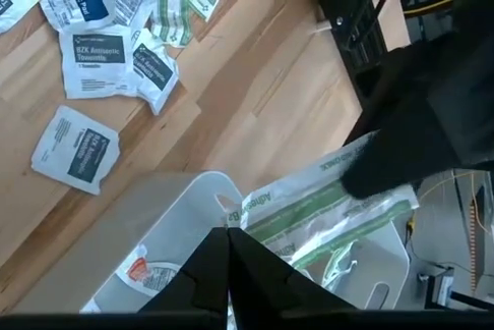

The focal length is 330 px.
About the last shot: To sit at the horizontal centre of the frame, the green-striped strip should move left.
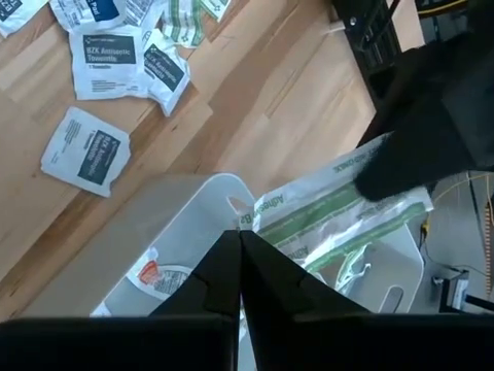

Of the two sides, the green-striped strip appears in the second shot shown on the right.
